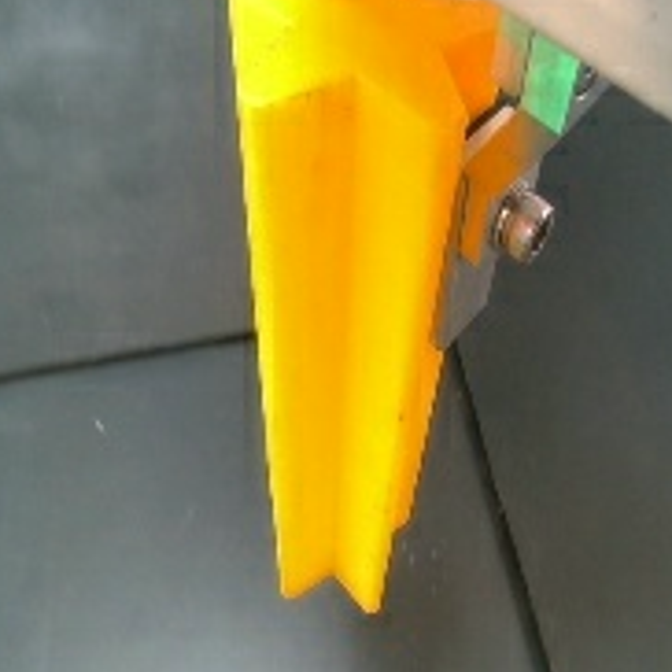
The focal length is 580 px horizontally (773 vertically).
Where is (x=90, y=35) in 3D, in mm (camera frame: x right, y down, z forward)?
(-144, -133, 347)

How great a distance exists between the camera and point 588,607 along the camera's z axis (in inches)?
10.59

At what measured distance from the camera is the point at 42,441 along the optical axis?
0.352 metres

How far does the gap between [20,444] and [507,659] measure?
0.969 feet

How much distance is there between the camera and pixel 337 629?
29.6cm

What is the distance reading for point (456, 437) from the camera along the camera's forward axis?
1.145 feet

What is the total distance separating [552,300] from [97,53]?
28.7 cm

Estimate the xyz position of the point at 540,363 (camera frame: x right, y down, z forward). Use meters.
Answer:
(0.115, 0.012, 0.321)

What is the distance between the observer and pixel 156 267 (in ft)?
1.209

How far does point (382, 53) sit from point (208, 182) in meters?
0.274

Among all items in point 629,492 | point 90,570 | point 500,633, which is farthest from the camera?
point 90,570

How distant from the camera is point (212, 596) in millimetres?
306

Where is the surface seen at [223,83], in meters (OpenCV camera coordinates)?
(-0.068, -0.115, 0.358)

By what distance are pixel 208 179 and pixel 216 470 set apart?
0.443ft

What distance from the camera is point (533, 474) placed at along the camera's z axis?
1.007 feet

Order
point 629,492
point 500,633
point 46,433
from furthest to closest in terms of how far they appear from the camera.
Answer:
point 46,433 > point 500,633 > point 629,492

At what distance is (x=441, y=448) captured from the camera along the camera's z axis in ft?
1.134

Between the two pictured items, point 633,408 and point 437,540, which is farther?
point 437,540

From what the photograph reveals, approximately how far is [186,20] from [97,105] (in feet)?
0.214

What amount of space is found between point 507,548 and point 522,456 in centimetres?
3.9

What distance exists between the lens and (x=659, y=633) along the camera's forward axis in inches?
9.63

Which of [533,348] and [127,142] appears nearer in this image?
[533,348]

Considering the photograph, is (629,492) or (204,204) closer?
(629,492)
